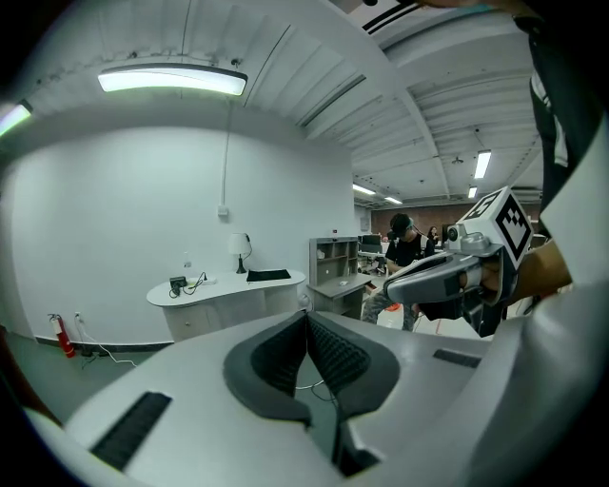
How much further away from here is the spot at pixel (344, 242) than the spot at pixel (184, 177)? (in meters) Answer: 1.04 meters
How far off is the spot at pixel (253, 139) from whoever took this picture? (in meters) Answer: 1.30 meters
Give me the range from the camera to the spot at pixel (405, 323). (in meters) Answer: 1.17 meters
If I'm looking through this camera, how far away is the spot at pixel (215, 196)? (in meters) Answer: 1.16 meters
Please give distance of the spot at pixel (184, 177) from the spot at pixel (253, 139). (in meters) Answer: 0.81 meters
How far is the spot at pixel (215, 196) to the spot at pixel (405, 323)? (in meters) Answer: 2.23 meters
